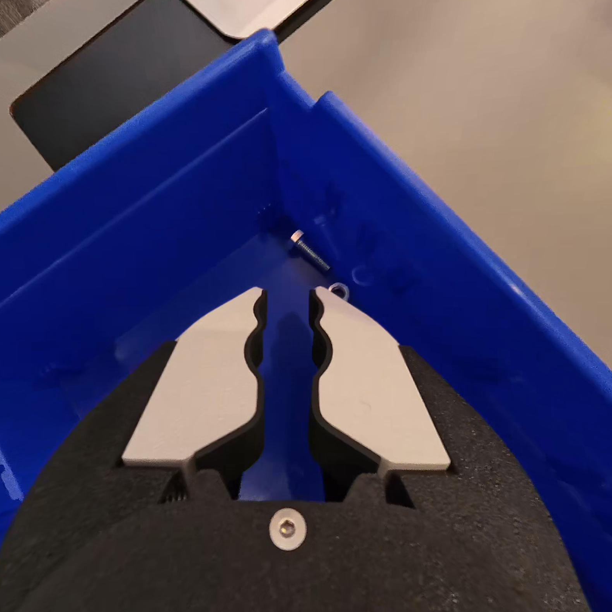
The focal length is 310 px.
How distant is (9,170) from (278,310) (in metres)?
0.24

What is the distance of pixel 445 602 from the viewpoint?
1.68 inches

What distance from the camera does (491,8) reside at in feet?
0.75

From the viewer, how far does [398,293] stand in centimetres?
14.5

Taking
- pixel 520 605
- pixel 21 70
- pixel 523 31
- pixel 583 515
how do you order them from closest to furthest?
1. pixel 520 605
2. pixel 583 515
3. pixel 523 31
4. pixel 21 70

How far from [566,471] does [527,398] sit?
3.4 cm

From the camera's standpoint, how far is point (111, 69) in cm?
23.9

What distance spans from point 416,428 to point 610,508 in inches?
3.82

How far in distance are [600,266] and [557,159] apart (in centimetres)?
7.1

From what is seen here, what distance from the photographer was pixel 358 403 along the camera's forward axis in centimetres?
7.6

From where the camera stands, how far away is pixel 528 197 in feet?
0.66

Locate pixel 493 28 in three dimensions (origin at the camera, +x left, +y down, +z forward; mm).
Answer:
(-128, -189, 224)

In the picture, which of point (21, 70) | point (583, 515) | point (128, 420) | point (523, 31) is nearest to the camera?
point (128, 420)

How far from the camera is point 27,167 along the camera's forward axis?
22.8cm

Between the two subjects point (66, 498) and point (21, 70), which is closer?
point (66, 498)

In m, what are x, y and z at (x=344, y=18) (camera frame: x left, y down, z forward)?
(-0.028, -0.210, 0.234)

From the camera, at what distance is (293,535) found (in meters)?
0.05

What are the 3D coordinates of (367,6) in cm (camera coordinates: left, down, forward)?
(-4.4, -21.8, 23.5)

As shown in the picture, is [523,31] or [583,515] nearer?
[583,515]

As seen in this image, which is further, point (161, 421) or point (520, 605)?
point (161, 421)

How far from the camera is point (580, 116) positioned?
208mm

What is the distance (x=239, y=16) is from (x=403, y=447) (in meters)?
0.31
